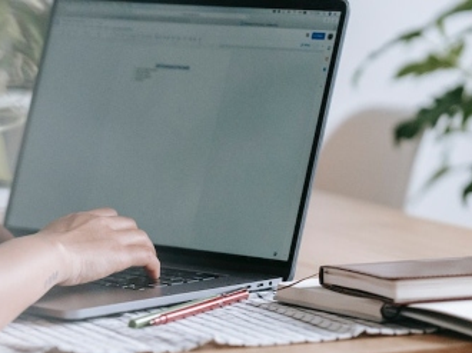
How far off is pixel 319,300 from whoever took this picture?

4.1 feet

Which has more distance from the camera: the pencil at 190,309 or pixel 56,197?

pixel 56,197

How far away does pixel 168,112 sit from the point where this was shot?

4.9 feet

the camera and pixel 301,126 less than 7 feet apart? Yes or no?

yes

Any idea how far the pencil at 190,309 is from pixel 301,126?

0.8 feet

